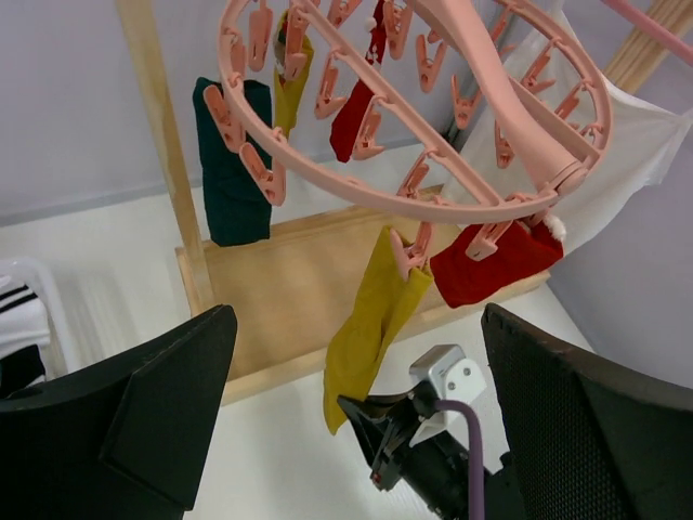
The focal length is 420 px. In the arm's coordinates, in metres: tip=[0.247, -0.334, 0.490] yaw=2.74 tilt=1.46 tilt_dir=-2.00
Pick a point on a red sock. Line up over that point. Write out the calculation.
Red sock: at (493, 267)
Going straight down, the gripper lands at: (288, 479)
Gap right in the picture ≈ 0.124 m
Gap up in the picture ≈ 0.105 m
Picture right, in the arm's axes = (cos(yaw), sin(yaw)) = (cos(2.74), sin(2.74)) = (-0.920, 0.391)
Picture up, in the arm's axes = (-sin(yaw), cos(yaw)) = (-0.391, -0.920)
Move = gap right × picture right + gap up × picture up = 0.124 × (-0.920, 0.391) + 0.105 × (-0.391, -0.920) = (-0.155, -0.048) m
Goal = tip + move = (0.247, -0.334) + (-0.155, -0.048) = (0.092, -0.382) m
Distance to move = √((-0.155)² + (-0.048)²) = 0.162 m
Already lined up (within 0.02 m)? 0.162 ≥ 0.02, so no
